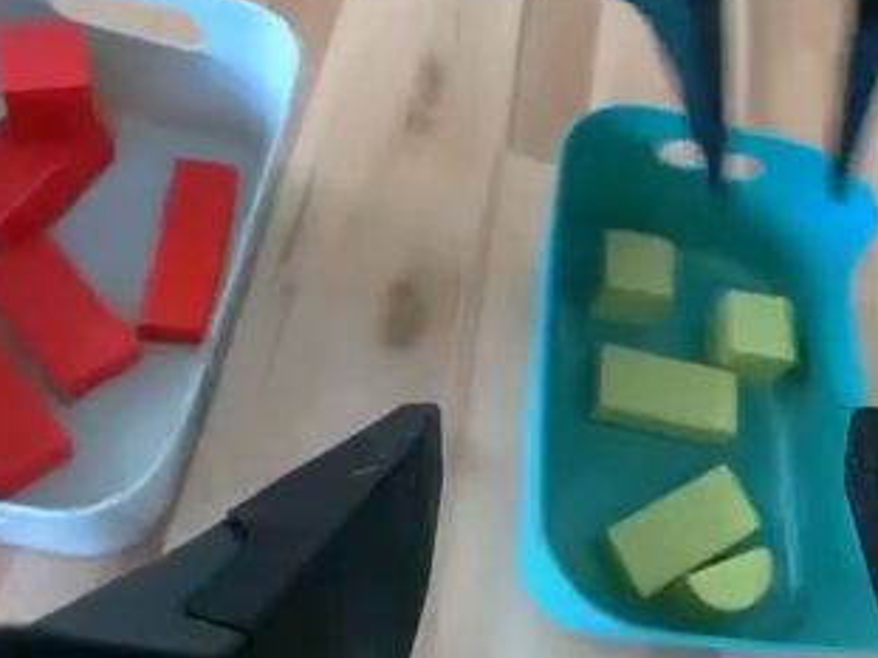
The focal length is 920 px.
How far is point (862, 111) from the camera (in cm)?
29.1
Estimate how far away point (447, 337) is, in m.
0.385
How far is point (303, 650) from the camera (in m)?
0.067
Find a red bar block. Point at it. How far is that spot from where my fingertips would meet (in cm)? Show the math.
Where the fingertips would meet: pixel (664, 453), depth ≈ 11.0 cm
Red bar block: pixel (38, 49), depth ≈ 31.8 cm
Forward = object depth - fingertip depth = 31.8 - 11.0 = 20.8 cm
Right of the fingertips ≈ -20.0 cm
Down from the fingertips ≈ -10.5 cm
Total distance = √(forward² + right² + down²) = √(20.8² + (-20.0)² + (-10.5)²) = 30.7 cm
